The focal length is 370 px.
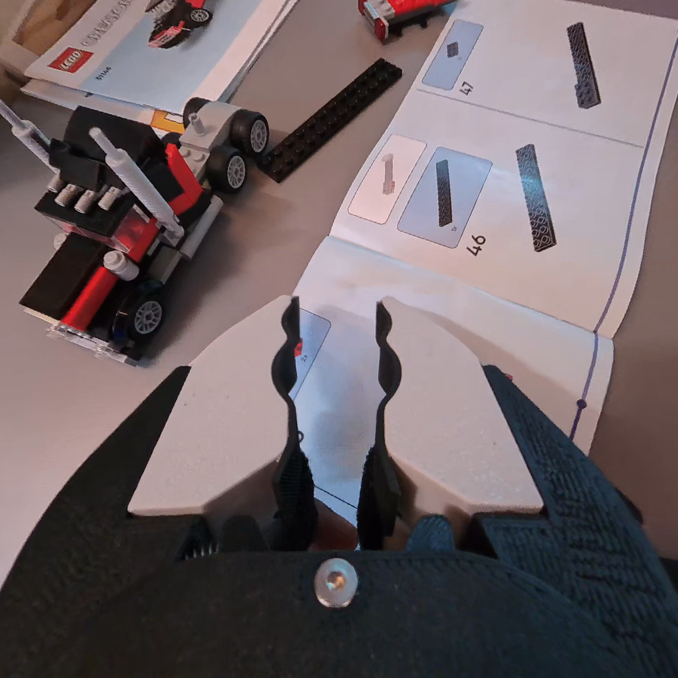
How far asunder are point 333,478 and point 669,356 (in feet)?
0.452

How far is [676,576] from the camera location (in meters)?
0.113

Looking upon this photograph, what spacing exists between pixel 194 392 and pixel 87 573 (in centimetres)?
3.8

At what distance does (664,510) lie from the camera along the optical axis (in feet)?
0.419

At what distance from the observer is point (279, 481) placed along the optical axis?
70mm

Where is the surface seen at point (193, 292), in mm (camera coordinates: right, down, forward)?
(-67, -22, 170)

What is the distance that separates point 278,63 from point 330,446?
218 mm

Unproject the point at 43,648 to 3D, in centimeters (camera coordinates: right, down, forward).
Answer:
(-3.7, 3.9, 4.8)

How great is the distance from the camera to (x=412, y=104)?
194 mm

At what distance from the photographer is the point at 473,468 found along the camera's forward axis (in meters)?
0.069

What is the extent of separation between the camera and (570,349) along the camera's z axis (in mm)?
147

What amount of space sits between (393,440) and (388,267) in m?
0.105

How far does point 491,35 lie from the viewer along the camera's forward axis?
0.204 metres

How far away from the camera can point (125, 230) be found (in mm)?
133

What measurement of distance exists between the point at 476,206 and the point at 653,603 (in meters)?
0.156

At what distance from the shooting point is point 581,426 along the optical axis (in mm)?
138

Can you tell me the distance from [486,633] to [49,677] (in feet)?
0.165

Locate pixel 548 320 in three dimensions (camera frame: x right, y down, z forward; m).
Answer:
(0.086, -0.008, 0.151)
